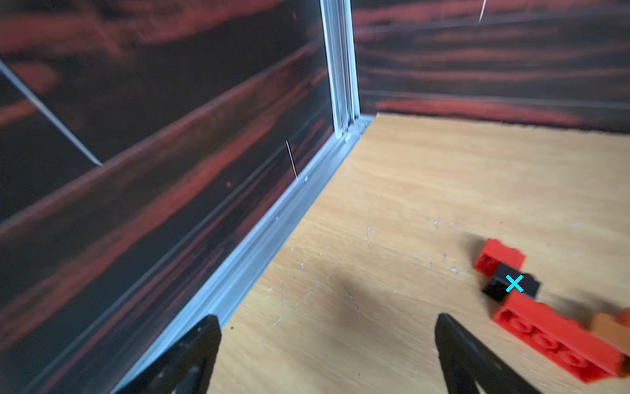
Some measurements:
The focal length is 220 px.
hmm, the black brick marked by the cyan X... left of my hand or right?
right
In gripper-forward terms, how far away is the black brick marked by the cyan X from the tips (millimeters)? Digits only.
76
